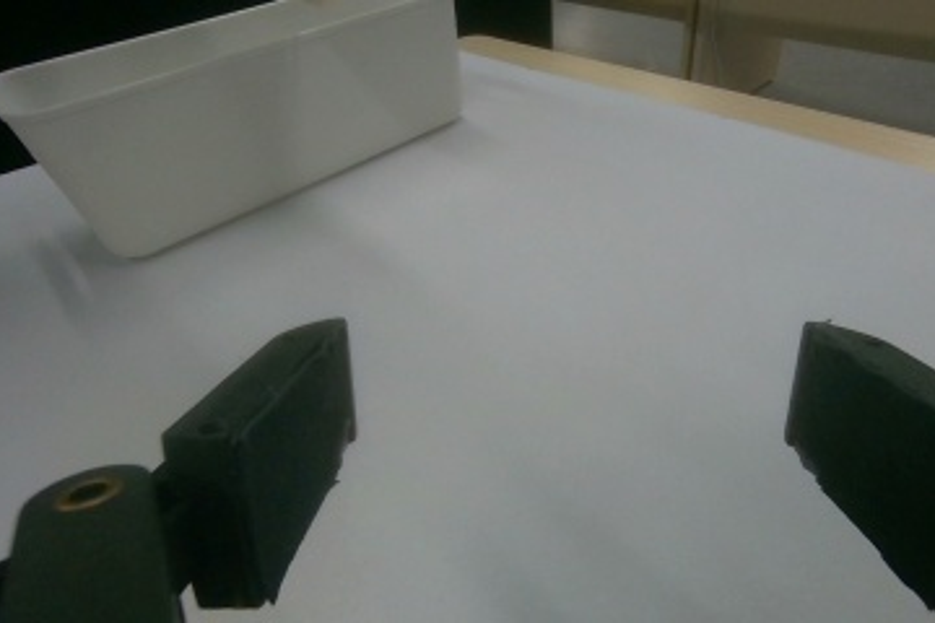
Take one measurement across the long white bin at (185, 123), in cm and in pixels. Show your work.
True size ≈ 25.8 cm
Opposite edges: (46, 170), (456, 65)
Size in the image = √((456 - 46)² + (170 - 65)²) = 423 px
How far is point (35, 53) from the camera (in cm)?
59.4
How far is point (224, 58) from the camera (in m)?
0.314
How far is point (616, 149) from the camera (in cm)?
39.4
